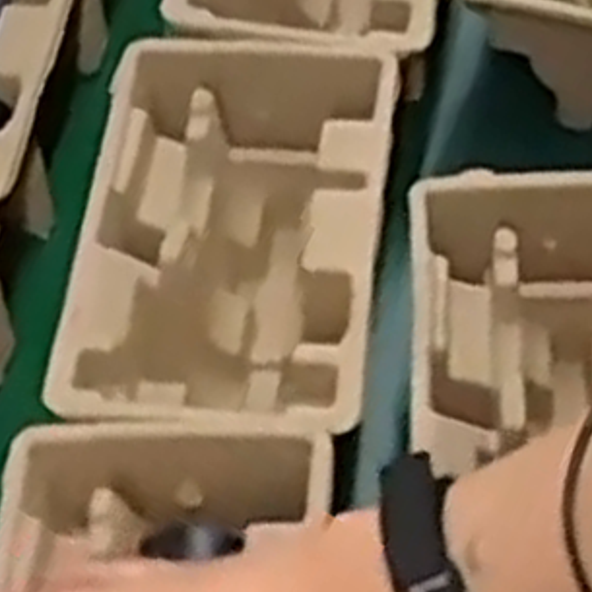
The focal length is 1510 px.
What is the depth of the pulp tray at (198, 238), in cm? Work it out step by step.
Opposite edges: (218, 39), (218, 417)
True size ≈ 19.7 cm
Apparent size = 417 - 39 = 378 px
Distance from the camera = focal length × true size / apparent size = 1510 × 19.7 / 378 = 78.7 cm
